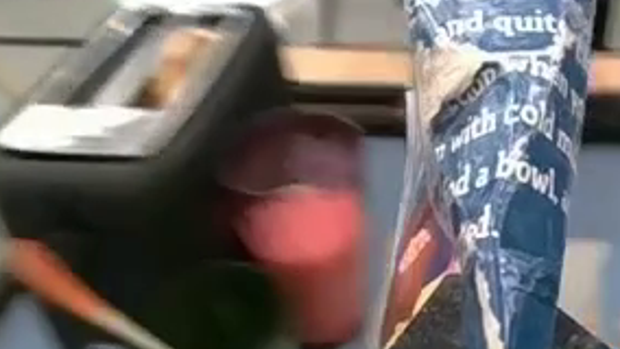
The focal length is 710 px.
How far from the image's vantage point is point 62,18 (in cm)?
305.6

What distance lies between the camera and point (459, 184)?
0.268 feet

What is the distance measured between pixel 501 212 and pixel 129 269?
36.5cm

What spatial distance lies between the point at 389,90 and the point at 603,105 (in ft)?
0.703

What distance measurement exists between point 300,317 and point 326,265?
5.5 centimetres

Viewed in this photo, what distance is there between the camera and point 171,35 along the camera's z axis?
0.514m

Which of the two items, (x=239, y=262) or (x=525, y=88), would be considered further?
(x=239, y=262)

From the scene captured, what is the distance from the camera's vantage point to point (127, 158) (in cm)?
40.8

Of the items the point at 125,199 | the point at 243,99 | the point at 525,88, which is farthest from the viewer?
the point at 243,99

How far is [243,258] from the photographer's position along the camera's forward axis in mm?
456

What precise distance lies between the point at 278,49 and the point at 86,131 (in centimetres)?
17.4

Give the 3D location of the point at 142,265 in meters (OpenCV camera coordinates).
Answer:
(-0.092, 0.051, 0.418)

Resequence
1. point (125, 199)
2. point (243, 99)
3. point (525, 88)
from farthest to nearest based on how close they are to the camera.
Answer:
point (243, 99), point (125, 199), point (525, 88)

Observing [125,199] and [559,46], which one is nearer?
[559,46]

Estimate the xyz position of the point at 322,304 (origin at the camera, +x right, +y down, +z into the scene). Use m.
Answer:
(0.009, 0.084, 0.461)

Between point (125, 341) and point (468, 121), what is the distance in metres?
0.337

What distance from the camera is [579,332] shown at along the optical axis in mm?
77

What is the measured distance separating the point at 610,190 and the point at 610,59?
21.2 cm

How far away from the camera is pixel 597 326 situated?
1.540 feet

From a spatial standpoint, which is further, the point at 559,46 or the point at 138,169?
the point at 138,169

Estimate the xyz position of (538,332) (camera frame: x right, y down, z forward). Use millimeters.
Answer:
(25, 18, 76)

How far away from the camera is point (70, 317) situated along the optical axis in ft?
1.504

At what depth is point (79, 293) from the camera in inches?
14.65
